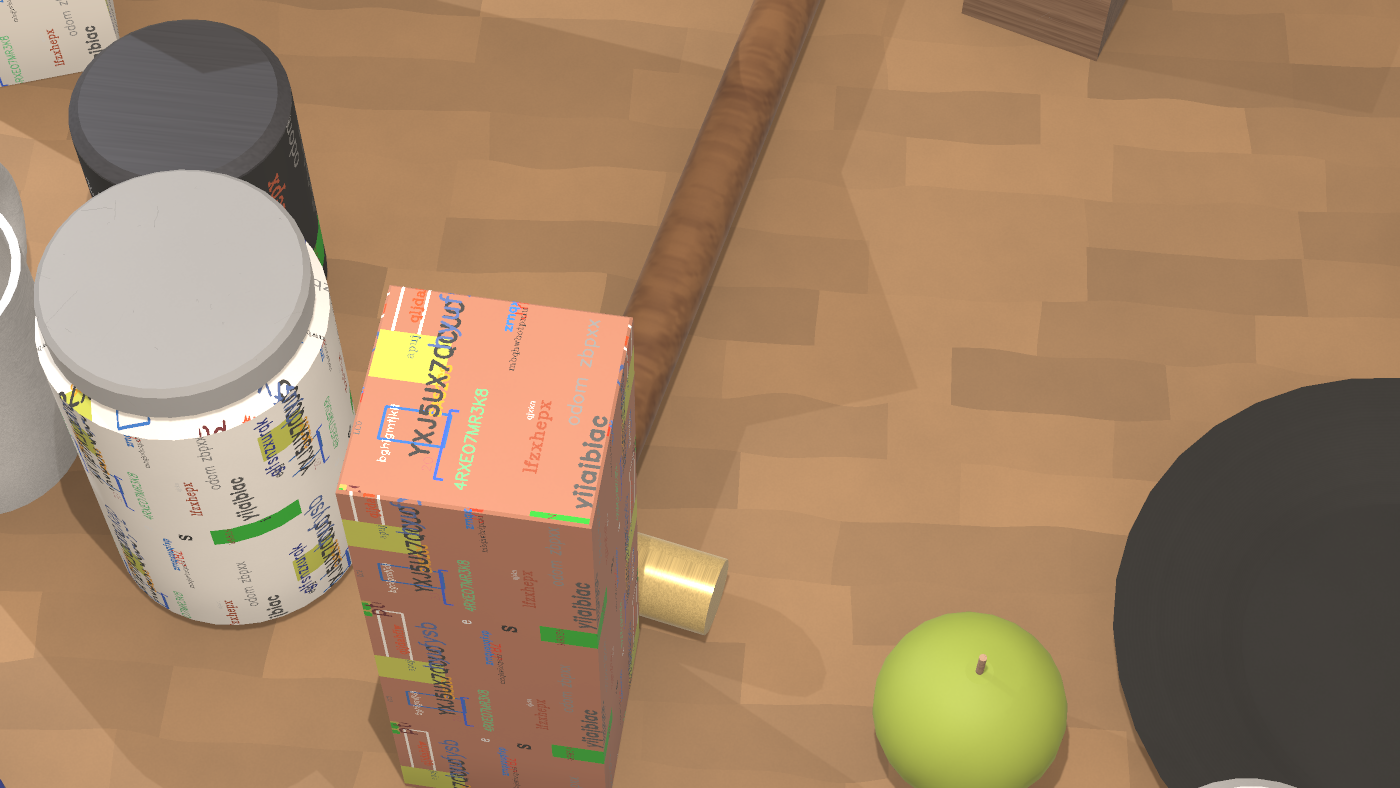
Q: distance from camera to the spot at 273,267 in centimeters? Just the number.
A: 72.5
Q: How far is the jar seen at 201,391 from where the picture was taken in centimeters? Just the number.
A: 70.4
Q: How far is the box seen at 497,537 from me, looking through this camera in centimeters? Just the number.
A: 63.7
